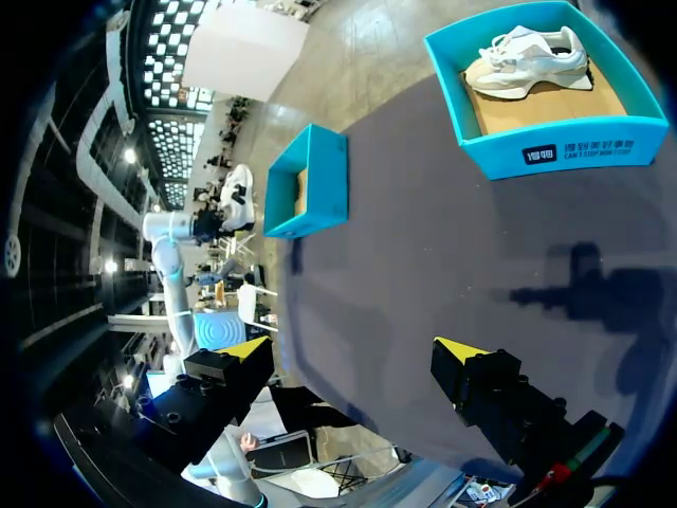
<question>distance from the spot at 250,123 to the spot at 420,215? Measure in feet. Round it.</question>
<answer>approximately 25 feet</answer>
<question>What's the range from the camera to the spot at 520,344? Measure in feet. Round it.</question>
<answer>approximately 1 foot</answer>
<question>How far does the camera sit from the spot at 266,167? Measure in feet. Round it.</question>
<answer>approximately 13 feet</answer>
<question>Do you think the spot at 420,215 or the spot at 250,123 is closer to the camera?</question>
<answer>the spot at 420,215</answer>
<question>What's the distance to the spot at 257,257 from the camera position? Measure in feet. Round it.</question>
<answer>approximately 13 feet</answer>
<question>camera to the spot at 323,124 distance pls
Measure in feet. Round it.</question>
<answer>approximately 8 feet</answer>
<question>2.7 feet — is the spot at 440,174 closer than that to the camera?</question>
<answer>yep</answer>
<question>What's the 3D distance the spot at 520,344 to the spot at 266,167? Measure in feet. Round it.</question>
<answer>approximately 15 feet</answer>
